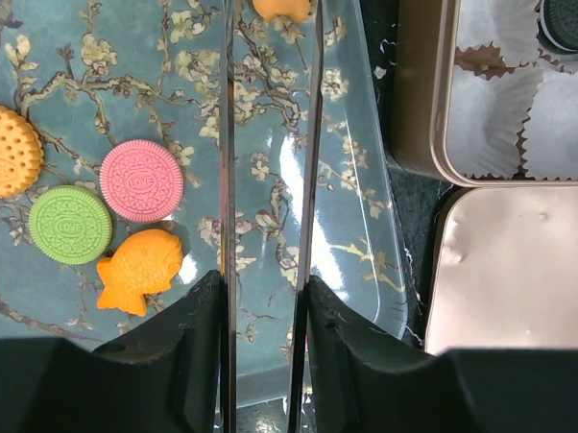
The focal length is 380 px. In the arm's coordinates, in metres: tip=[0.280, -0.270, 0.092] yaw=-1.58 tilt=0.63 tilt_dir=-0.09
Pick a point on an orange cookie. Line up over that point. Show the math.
Orange cookie: at (3, 148)
Spot straight below the gripper: (261, 237)
Offset right in the picture ≈ -0.132 m
Offset up in the picture ≈ 0.051 m
Picture right, in the arm's axes = (cos(yaw), sin(yaw)) = (cos(-1.58), sin(-1.58)) = (-0.009, -1.000)
Picture up, in the arm's axes = (-sin(yaw), cos(yaw)) = (1.000, -0.009)
Move = offset right · picture right + offset up · picture up = -0.132 · (-0.009, -1.000) + 0.051 · (1.000, -0.009) = (0.052, 0.132) m
New position = tip + move = (0.280, -0.270) + (0.052, 0.132) = (0.332, -0.138) m
Distance to move = √(0.052² + 0.132²) = 0.142 m
Lined up already (within 0.02 m)? 0.142 ≥ 0.02, so no
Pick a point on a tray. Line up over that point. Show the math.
Tray: at (108, 74)
Spot straight below the gripper: (261, 237)
Offset right in the picture ≈ -0.081 m
Offset up in the picture ≈ 0.088 m
Picture right, in the arm's axes = (cos(yaw), sin(yaw)) = (cos(-1.58), sin(-1.58)) = (-0.009, -1.000)
Picture up, in the arm's axes = (-sin(yaw), cos(yaw)) = (1.000, -0.009)
Move = offset right · picture right + offset up · picture up = -0.081 · (-0.009, -1.000) + 0.088 · (1.000, -0.009) = (0.089, 0.080) m
New position = tip + move = (0.280, -0.270) + (0.089, 0.080) = (0.369, -0.190) m
Distance to move = √(0.089² + 0.080²) = 0.120 m
Lined up already (within 0.02 m)? 0.120 ≥ 0.02, so no
